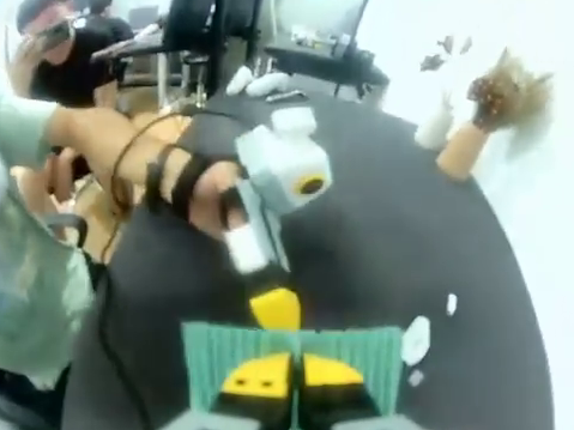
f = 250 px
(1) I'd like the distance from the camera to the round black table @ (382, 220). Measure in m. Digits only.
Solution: 0.337
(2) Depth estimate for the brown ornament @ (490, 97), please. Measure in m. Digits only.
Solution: 0.328
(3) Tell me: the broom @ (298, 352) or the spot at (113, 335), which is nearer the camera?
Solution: broom @ (298, 352)
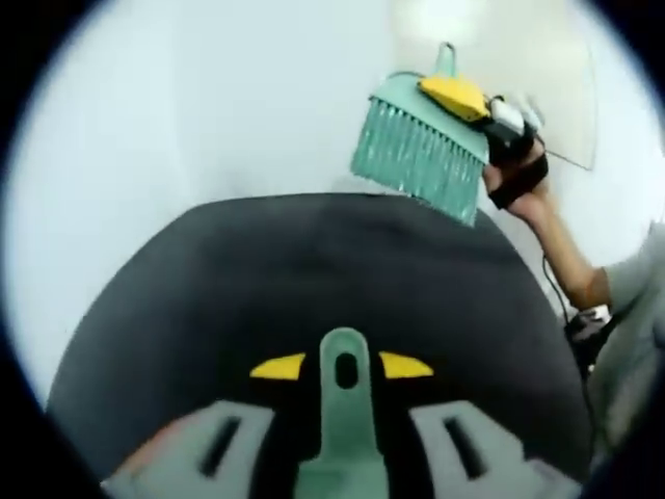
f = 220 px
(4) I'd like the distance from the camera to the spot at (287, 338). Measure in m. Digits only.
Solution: 0.168
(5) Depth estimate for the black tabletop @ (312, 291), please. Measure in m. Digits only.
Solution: 0.212
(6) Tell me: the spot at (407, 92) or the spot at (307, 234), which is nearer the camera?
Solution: spot at (407, 92)
